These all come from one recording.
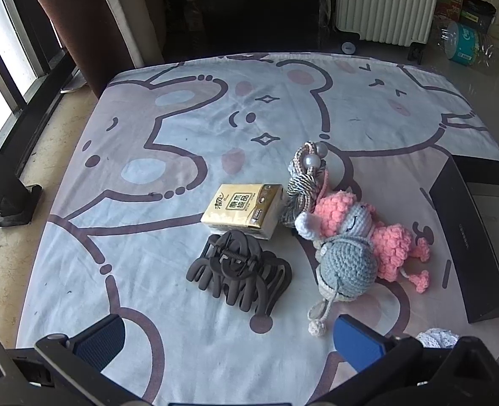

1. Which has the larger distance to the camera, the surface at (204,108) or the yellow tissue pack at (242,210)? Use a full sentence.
Given the surface at (204,108) and the yellow tissue pack at (242,210), the farther one from the lens is the surface at (204,108).
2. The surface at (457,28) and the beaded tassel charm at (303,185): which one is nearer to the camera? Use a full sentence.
Of the surface at (457,28) and the beaded tassel charm at (303,185), the shallower in depth is the beaded tassel charm at (303,185).
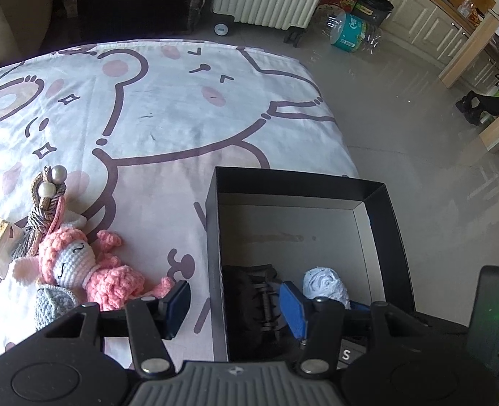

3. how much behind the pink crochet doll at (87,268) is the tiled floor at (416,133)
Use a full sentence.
The additional distance from the camera to the tiled floor at (416,133), beyond the pink crochet doll at (87,268), is 25.8 in.
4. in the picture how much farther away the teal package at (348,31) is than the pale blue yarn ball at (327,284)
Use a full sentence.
How much farther the teal package at (348,31) is than the pale blue yarn ball at (327,284) from the camera: 26.0 in.
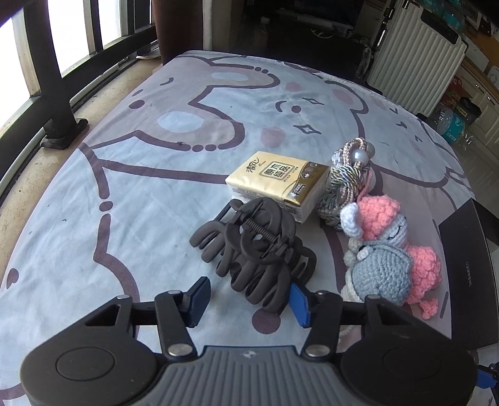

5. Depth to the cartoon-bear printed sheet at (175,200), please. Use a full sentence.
The estimated depth of the cartoon-bear printed sheet at (175,200) from the camera is 8.0 in.
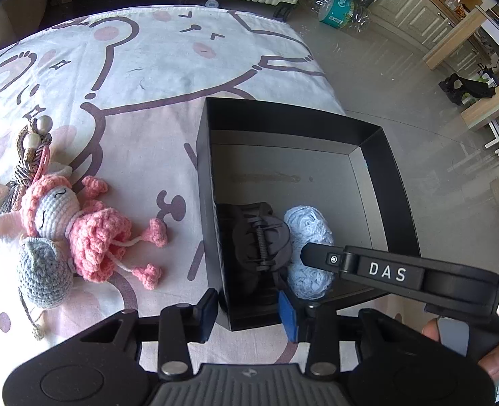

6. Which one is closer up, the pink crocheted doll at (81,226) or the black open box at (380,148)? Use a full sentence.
Between the pink crocheted doll at (81,226) and the black open box at (380,148), the one closer to the camera is the pink crocheted doll.
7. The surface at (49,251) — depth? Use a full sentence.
From the viewpoint of this photo, the surface at (49,251) is 5.3 in away.
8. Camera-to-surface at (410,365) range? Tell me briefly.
The surface at (410,365) sits 1.9 in from the camera.
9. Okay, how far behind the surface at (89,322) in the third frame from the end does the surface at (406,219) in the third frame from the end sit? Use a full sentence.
The front-to-back separation from the surface at (89,322) in the third frame from the end back to the surface at (406,219) in the third frame from the end is 21.5 in.
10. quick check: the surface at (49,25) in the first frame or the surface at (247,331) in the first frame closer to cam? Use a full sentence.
Depth-wise, of the surface at (49,25) in the first frame and the surface at (247,331) in the first frame, the nearer is the surface at (247,331) in the first frame.
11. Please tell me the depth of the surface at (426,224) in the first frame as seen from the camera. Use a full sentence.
The range from the camera to the surface at (426,224) in the first frame is 13.0 in.
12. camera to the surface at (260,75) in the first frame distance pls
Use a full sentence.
The surface at (260,75) in the first frame appears at a camera distance of 20.6 in.
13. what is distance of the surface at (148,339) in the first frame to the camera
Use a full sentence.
The depth of the surface at (148,339) in the first frame is 10.5 in.
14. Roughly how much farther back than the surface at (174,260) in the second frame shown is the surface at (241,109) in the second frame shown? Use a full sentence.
Along the depth axis, the surface at (241,109) in the second frame shown lies beyond the surface at (174,260) in the second frame shown by 4.9 in.
